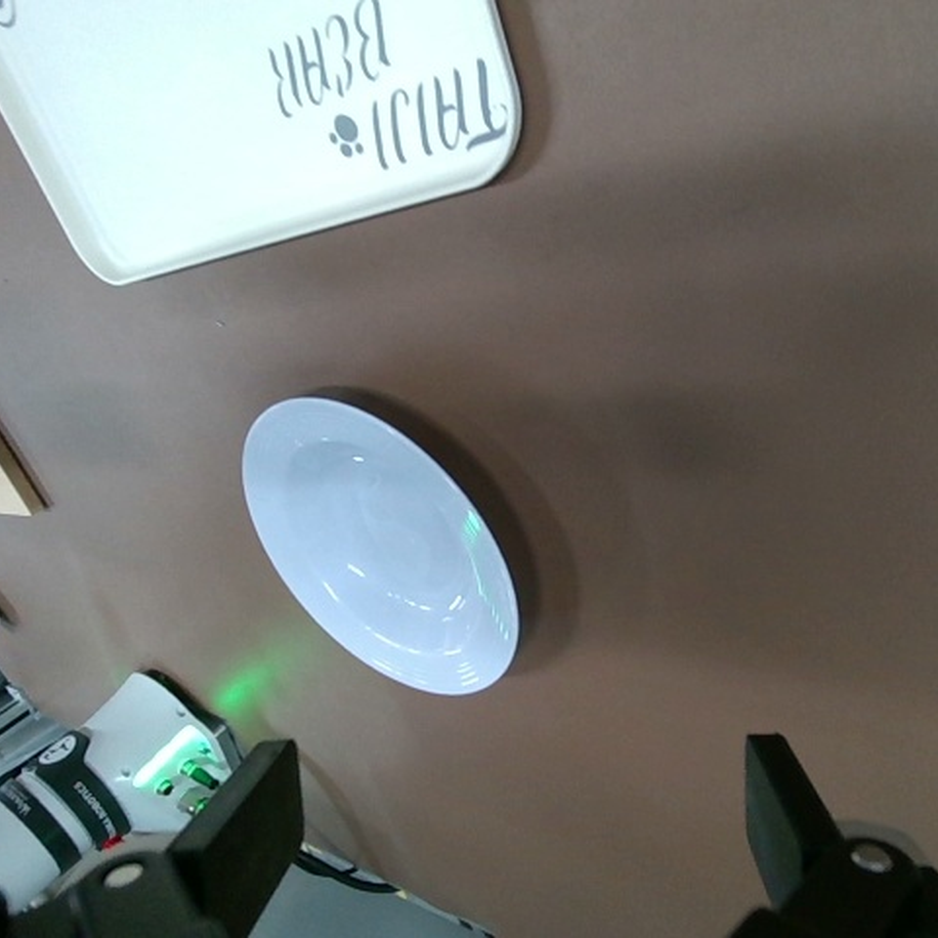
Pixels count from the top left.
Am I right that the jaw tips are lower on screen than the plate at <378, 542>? Yes.
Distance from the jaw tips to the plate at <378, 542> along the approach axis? Around 33.6 cm forward.
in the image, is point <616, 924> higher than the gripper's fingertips No.
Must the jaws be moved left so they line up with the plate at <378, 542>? yes
